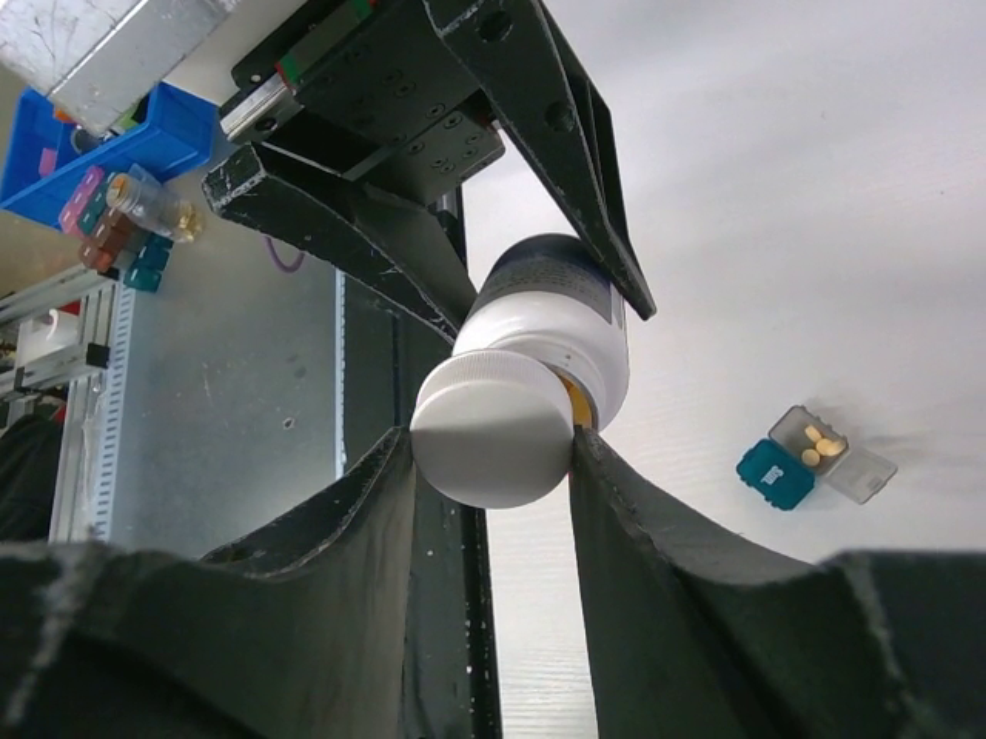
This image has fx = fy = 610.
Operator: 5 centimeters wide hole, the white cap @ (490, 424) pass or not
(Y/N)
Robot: Y
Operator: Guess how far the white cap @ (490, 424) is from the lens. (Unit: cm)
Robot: Approximately 13.5 centimeters.
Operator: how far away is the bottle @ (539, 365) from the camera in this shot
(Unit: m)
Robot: Roughly 0.138 meters from the viewpoint.
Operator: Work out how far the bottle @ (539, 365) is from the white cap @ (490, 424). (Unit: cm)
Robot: About 1.8 centimeters apart.
